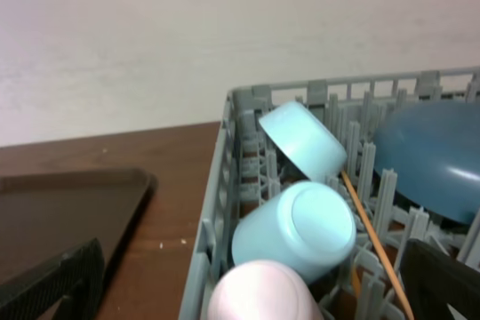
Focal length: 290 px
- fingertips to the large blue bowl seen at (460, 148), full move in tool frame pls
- Right: 0.186 m / down: 0.028 m / forward: 0.171 m
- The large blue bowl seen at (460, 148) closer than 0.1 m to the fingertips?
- Nope
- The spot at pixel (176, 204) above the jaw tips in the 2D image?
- Yep
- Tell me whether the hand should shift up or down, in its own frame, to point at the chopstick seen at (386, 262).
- Down
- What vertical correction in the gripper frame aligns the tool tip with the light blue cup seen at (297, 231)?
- Down: 0.043 m
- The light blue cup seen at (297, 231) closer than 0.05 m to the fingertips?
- Nope
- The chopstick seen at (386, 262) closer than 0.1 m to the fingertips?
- Nope
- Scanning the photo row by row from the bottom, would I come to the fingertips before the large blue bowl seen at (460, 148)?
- Yep
